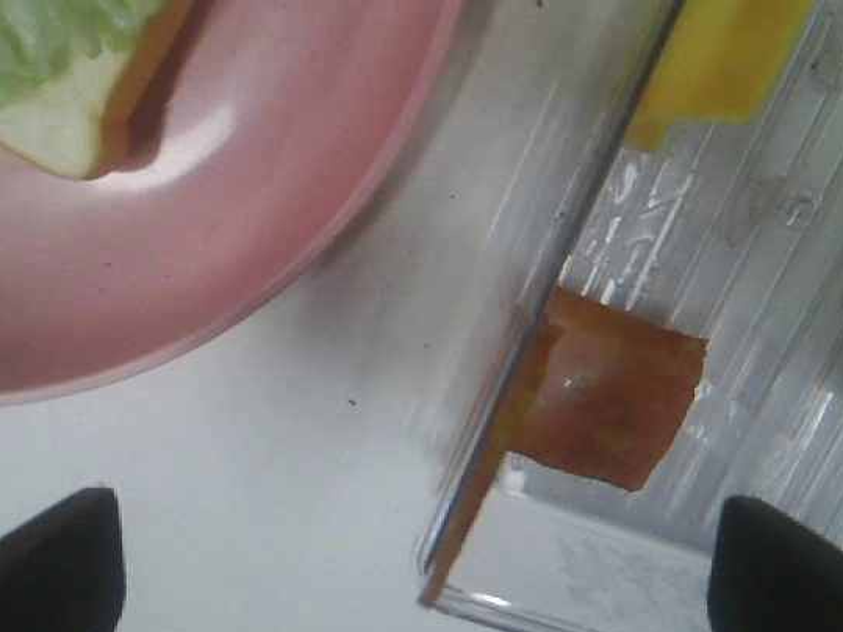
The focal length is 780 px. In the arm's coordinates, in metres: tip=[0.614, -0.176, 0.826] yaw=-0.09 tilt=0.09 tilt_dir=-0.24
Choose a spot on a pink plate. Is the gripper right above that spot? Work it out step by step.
Pink plate: at (64, 285)
Going straight down, the gripper lands at: (388, 354)
Gap right in the image ~ -0.073 m
Gap up in the image ~ 0.021 m
Image right, in the arm's axes = (cos(yaw), sin(yaw)) = (cos(-0.09), sin(-0.09)) = (0.996, -0.090)
Image up, in the arm's axes = (-sin(yaw), cos(yaw)) = (0.090, 0.996)
Move = gap right * image right + gap up * image up = -0.073 * (0.996, -0.090) + 0.021 * (0.090, 0.996) = (-0.071, 0.027) m
New position = tip + move = (0.614, -0.176) + (-0.071, 0.027) = (0.543, -0.149) m
Distance to move = sqrt((-0.071)**2 + 0.027**2) = 0.076 m
Lined up (within 0.02 m)? 0.076 >= 0.02, so no
